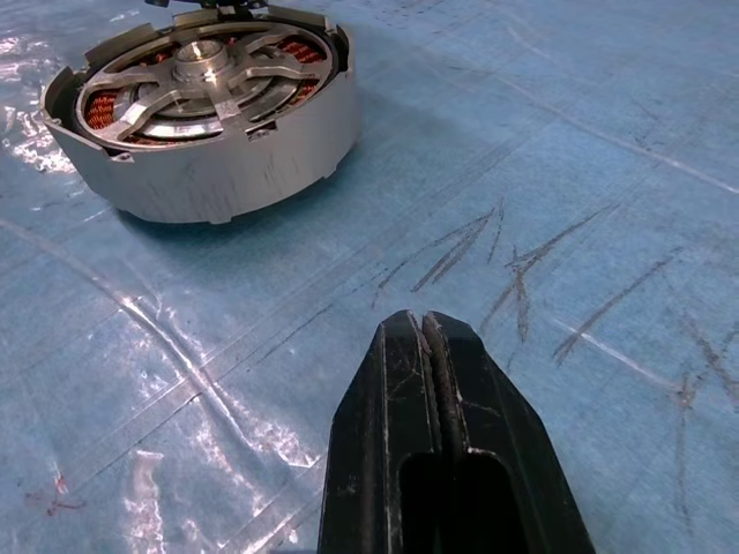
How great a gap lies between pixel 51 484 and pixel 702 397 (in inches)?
5.61

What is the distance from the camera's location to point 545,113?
0.550 ft

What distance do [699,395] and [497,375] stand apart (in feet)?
0.185

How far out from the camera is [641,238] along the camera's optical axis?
0.126 m

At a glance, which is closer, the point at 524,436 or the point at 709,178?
the point at 524,436

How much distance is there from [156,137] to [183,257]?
0.036 meters

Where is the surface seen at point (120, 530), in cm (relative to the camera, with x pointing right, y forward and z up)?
(-5.0, 9.1, -5.1)

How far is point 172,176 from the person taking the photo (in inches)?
4.68

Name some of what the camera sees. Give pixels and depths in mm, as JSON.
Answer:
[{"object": "housing wall", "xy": [221, 173], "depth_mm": 121}, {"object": "silver spoked rotor", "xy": [203, 83], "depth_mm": 143}]

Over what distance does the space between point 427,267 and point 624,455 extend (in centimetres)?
6.3

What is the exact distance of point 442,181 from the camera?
14.9 centimetres

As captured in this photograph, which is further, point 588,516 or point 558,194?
point 558,194

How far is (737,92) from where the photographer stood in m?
0.164

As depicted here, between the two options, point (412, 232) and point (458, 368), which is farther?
point (412, 232)

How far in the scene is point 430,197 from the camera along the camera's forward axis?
144 mm

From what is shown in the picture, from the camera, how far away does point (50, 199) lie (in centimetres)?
16.8

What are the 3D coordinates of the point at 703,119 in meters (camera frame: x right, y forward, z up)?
(0.119, 0.156, 0.056)

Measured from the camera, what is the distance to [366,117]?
0.582ft
